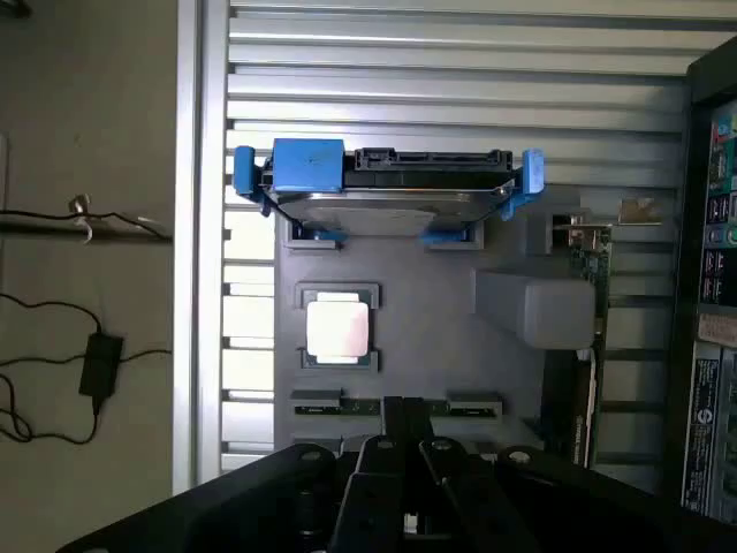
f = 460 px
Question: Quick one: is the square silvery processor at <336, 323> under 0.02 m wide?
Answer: Nope.

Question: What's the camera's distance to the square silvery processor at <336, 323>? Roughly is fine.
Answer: That's 0.31 m.

